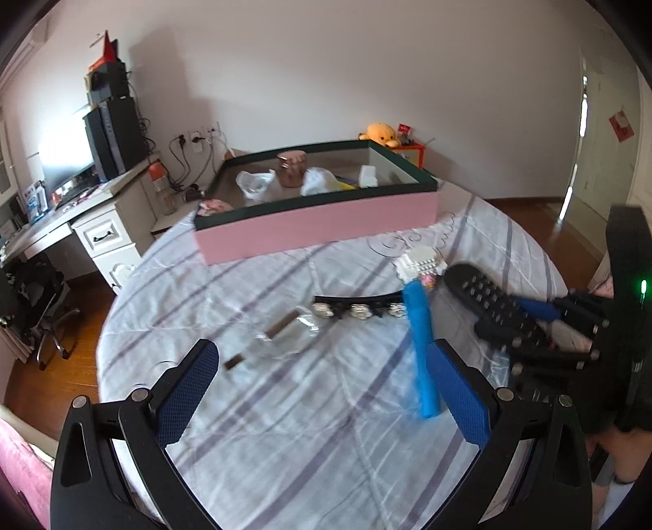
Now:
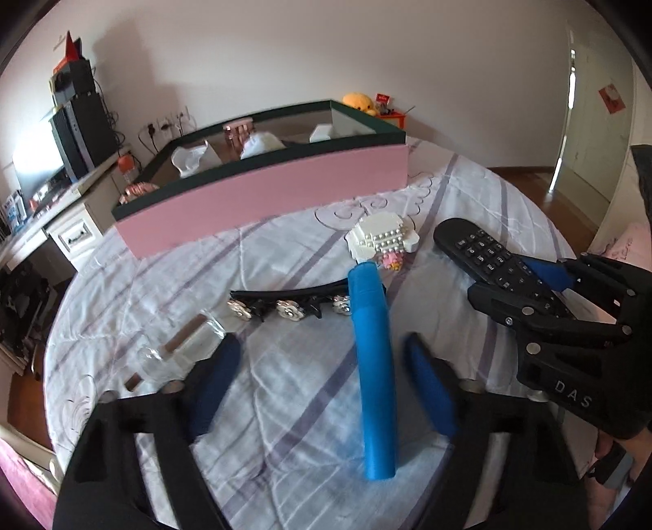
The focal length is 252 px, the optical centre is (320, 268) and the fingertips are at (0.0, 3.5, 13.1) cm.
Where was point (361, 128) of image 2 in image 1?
[399, 171]
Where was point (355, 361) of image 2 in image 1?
[409, 344]
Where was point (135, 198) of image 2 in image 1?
[213, 213]
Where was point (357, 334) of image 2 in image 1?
[413, 324]
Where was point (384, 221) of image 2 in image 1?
[424, 253]
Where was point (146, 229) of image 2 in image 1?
[222, 241]
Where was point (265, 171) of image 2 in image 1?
[333, 206]
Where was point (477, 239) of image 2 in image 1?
[478, 281]
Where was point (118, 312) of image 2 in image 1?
[197, 308]
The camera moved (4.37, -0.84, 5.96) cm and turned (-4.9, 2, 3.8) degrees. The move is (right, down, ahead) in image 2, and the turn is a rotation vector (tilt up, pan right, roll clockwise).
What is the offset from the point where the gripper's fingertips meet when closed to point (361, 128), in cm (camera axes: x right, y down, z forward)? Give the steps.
In image 1: (399, 171)
Lens distortion: too large to triangulate
Depth ≈ 27.2 cm
Right of the camera ≈ 5.1 cm
Down from the camera ≈ -17.2 cm
Offset = (right, down, depth) - fingertips = (5.1, -17.2, 27.2) - (0.0, 3.5, 13.1) = (5.1, -20.7, 14.1) cm
Would closing now pinch that exact spot? no
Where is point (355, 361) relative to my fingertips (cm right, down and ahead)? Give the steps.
In image 1: (409, 344)
Lens distortion: too large to triangulate
Depth ≈ 11.8 cm
Right of the camera ≈ 1.8 cm
Down from the camera ≈ 4.6 cm
Offset = (right, down, depth) - fingertips = (1.8, 4.6, 11.8) - (0.0, 3.5, 13.1) = (1.8, 1.1, -1.3) cm
Would closing now pinch that exact spot? yes
